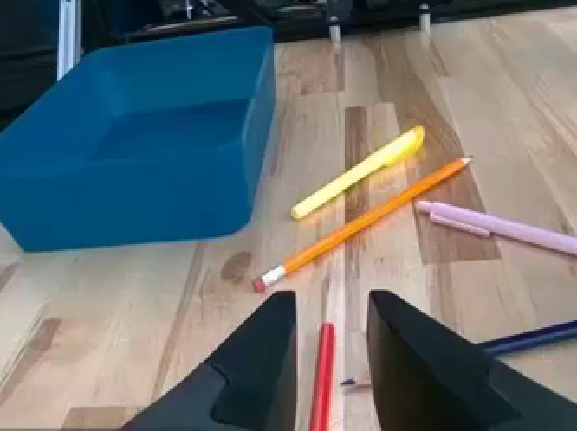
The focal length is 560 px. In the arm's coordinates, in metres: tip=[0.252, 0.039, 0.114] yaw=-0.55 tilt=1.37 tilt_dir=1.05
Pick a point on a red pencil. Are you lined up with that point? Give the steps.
Red pencil: at (326, 353)
Going straight down, the gripper lands: below the picture
Gap right in the picture ≈ -0.009 m
Gap up in the picture ≈ 0.116 m
Picture right, in the arm's axes = (cos(yaw), sin(yaw)) = (cos(-0.55), sin(-0.55)) = (0.853, -0.523)
Picture up, in the arm's axes = (-sin(yaw), cos(yaw)) = (0.523, 0.853)
Move = gap right × picture right + gap up × picture up = -0.009 × (0.853, -0.523) + 0.116 × (0.523, 0.853) = (0.053, 0.104) m
Goal = tip + move = (0.252, 0.039) + (0.053, 0.104) = (0.305, 0.143) m
Distance to move = √(0.053² + 0.104²) = 0.117 m
Lined up (within 0.02 m)? 0.117 ≥ 0.02, so no
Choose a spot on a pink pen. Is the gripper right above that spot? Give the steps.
Pink pen: at (449, 215)
Going straight down, the gripper lands: below the picture
Gap right in the picture ≈ 0.075 m
Gap up in the picture ≈ 0.214 m
Picture right, in the arm's axes = (cos(yaw), sin(yaw)) = (cos(-0.55), sin(-0.55)) = (0.853, -0.523)
Picture up, in the arm's axes = (-sin(yaw), cos(yaw)) = (0.523, 0.853)
Move = gap right × picture right + gap up × picture up = 0.075 × (0.853, -0.523) + 0.214 × (0.523, 0.853) = (0.176, 0.143) m
Goal = tip + move = (0.252, 0.039) + (0.176, 0.143) = (0.428, 0.182) m
Distance to move = √(0.176² + 0.143²) = 0.227 m
Lined up (within 0.02 m)? 0.227 ≥ 0.02, so no
